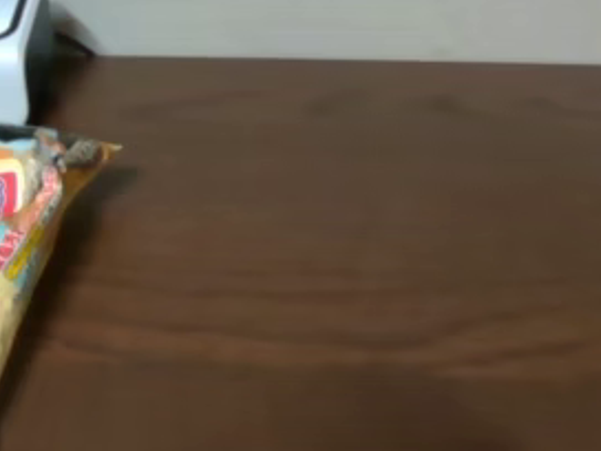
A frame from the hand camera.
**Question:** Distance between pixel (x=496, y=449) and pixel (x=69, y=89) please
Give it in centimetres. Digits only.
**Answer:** 41.6

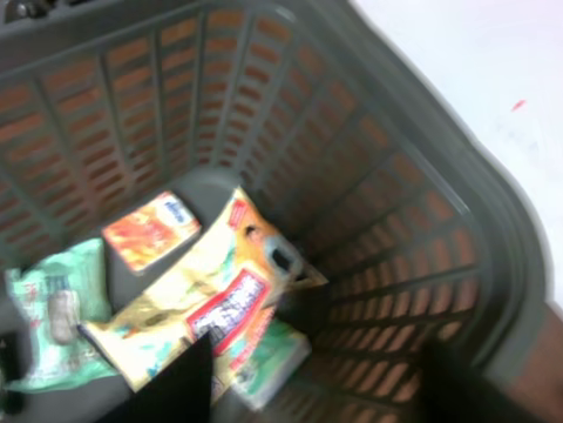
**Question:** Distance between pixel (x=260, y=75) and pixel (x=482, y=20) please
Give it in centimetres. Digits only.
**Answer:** 30.0

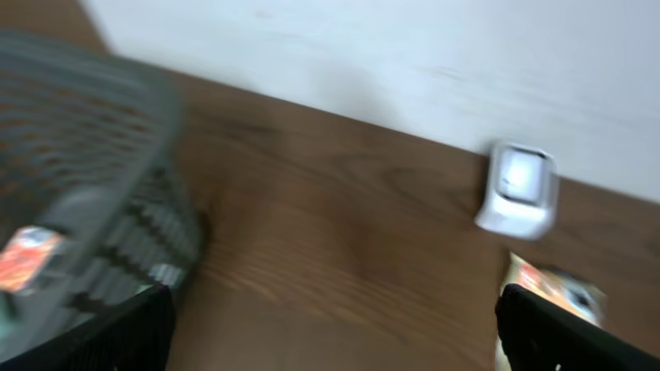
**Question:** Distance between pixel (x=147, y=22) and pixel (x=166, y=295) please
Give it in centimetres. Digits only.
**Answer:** 64.5

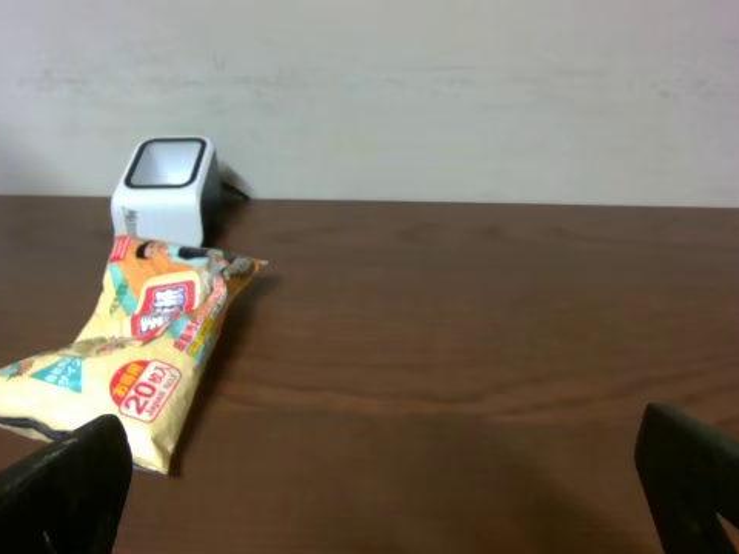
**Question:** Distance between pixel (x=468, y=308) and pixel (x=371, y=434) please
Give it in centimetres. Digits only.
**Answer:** 15.4

